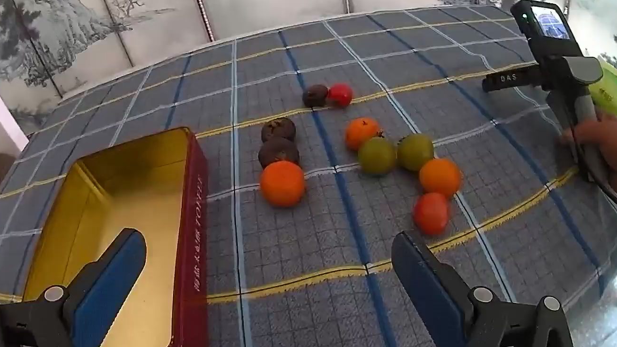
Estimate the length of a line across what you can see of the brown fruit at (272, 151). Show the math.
Real span: about 3.9 cm
Opposite edges: (258, 153), (297, 149)
Apparent span = sqrt((297 - 258)^2 + (153 - 149)^2) = 39 px
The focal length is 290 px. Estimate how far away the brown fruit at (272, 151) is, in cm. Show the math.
Distance = focal length * real span / apparent span = 290 * 3.9 / 39 = 29.0 cm
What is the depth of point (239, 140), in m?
0.350
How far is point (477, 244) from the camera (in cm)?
18.1
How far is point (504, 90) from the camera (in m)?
0.308
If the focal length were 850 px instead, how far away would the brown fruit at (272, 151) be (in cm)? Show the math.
Distance = focal length * real span / apparent span = 850 * 3.9 / 39 = 85.0 cm
